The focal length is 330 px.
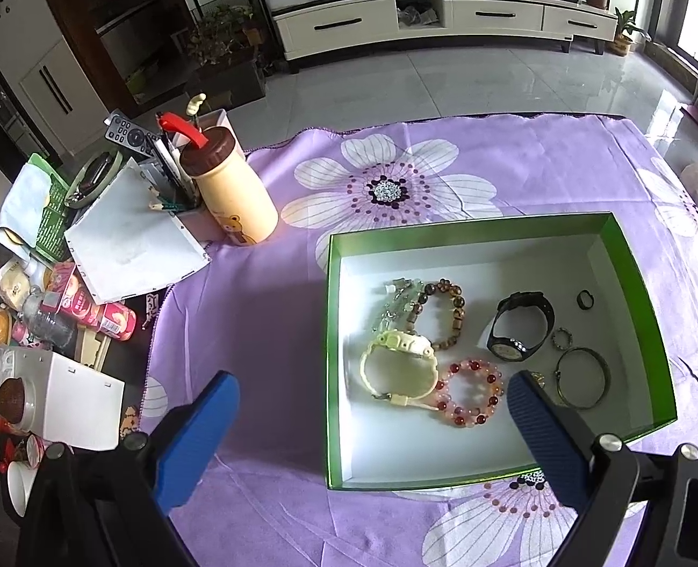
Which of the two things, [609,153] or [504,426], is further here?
[609,153]

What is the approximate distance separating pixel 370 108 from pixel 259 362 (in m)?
1.231

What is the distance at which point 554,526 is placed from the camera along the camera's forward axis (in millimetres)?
187

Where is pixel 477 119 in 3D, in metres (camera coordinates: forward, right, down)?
(0.434, 0.193, -0.252)

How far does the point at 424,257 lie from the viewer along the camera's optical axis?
312 millimetres

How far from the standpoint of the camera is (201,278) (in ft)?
1.255

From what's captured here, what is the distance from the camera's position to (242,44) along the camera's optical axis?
53.77 inches

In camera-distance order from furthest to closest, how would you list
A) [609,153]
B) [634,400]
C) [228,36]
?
[228,36] > [609,153] > [634,400]

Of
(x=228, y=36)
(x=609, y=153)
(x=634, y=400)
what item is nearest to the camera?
(x=634, y=400)

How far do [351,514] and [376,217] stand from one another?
1.025 ft

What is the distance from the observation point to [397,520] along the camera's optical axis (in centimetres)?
22.4

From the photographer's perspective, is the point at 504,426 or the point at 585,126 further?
the point at 585,126

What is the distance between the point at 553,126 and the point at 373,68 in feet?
4.317

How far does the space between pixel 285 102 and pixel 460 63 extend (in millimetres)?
902

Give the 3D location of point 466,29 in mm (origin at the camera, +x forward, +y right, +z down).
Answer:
(1276, 593, -1342)

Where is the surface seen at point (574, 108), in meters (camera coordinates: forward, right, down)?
(1.069, 0.995, -0.791)

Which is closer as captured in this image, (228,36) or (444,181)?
(444,181)

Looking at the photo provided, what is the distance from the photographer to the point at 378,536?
0.220 meters

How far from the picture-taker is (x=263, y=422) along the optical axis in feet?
0.942

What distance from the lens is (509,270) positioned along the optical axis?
0.309 m

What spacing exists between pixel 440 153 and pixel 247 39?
160.8 cm

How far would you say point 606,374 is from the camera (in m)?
0.235

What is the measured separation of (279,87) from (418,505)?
1.795m
